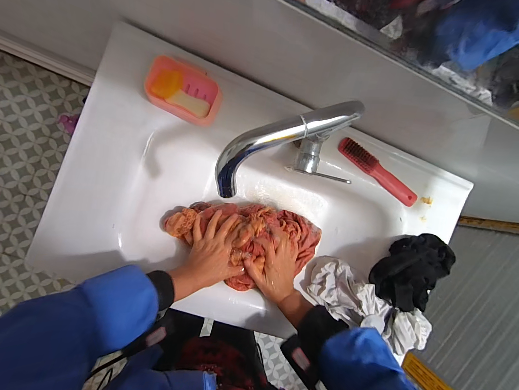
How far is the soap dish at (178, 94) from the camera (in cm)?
39.6
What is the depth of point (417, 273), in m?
0.447
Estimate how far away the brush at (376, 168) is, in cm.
47.0
